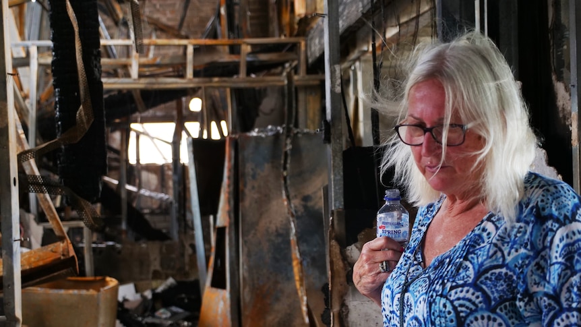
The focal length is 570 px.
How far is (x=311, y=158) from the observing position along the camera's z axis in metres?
4.96

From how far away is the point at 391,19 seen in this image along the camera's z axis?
15.0ft

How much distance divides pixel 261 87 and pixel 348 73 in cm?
178

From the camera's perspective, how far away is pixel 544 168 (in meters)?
2.38

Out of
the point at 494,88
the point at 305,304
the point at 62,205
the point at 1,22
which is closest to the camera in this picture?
the point at 494,88

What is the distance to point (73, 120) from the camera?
369 centimetres

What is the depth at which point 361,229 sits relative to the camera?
2926mm

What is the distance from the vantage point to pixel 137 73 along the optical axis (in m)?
6.91

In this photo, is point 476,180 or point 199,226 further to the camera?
point 199,226

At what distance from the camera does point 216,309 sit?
487 cm

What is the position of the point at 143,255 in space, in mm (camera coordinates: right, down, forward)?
(-2233, 1400, 8586)

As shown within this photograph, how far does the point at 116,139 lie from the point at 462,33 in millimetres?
10604

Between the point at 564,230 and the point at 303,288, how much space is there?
363 centimetres

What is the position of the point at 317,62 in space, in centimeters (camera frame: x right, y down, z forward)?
(32, -121, 680)

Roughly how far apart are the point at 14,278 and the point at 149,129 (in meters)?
9.15

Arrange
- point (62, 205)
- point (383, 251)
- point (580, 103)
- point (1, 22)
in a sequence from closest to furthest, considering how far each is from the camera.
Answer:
point (383, 251), point (580, 103), point (1, 22), point (62, 205)

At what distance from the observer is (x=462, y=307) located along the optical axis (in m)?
1.30

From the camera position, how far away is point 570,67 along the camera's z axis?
7.50 ft

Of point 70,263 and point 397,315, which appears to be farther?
point 70,263

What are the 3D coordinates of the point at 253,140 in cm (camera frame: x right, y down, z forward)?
(-32, -20, 492)

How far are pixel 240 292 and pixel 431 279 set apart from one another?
11.4ft

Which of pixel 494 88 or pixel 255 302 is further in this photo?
pixel 255 302

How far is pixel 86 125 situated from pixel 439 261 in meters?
2.60
